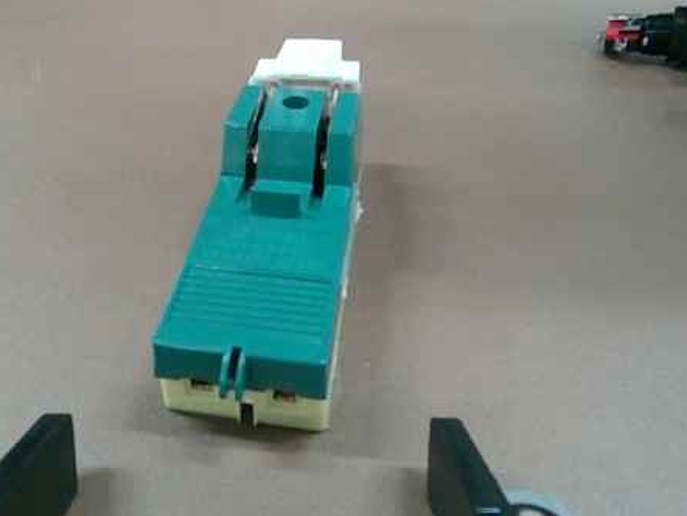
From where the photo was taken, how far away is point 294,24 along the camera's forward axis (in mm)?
365

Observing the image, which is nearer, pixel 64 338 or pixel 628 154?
pixel 64 338

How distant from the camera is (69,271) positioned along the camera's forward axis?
199 millimetres

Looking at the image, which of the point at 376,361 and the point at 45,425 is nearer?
the point at 45,425

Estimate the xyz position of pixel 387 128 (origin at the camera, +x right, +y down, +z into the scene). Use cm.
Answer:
(2.0, -6.0, 27.7)

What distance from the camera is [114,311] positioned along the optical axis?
18.7 cm

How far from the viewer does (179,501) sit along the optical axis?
0.473 ft

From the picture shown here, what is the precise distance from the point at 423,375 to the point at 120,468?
0.085 m

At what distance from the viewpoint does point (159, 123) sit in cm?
27.3

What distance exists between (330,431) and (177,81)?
21.5cm

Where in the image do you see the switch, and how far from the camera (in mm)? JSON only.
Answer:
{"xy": [260, 266], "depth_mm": 162}

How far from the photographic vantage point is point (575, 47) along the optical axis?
1.153 ft

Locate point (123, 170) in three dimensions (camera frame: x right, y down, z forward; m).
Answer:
(-0.092, -0.037, 0.244)

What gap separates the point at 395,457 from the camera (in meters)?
0.157

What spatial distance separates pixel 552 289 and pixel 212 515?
0.128 m

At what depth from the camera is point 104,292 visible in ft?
0.632

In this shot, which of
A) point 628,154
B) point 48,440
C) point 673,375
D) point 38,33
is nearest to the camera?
point 48,440

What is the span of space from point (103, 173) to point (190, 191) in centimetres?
4.1
